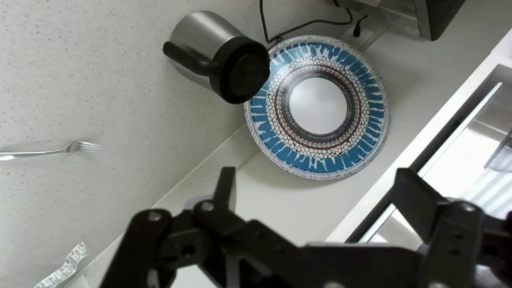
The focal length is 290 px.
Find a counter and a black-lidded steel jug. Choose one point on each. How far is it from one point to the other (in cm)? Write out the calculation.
Counter: pixel (104, 96), depth ~ 59.0 cm
Black-lidded steel jug: pixel (220, 52), depth ~ 54.1 cm
Difference in the image plane ~ 24.9 cm
Depth difference = 59.0 - 54.1 = 4.9 cm
Total distance = sqrt(difference in the image plane**2 + depth difference**2) = sqrt(24.9**2 + 4.9**2) = 25.4 cm
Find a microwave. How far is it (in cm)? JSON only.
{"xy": [440, 16], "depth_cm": 69.4}
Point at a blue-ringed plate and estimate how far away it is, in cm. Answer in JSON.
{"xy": [318, 106], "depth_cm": 84.7}
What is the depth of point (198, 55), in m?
0.562
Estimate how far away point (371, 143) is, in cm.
82.4
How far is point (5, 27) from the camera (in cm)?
43.2
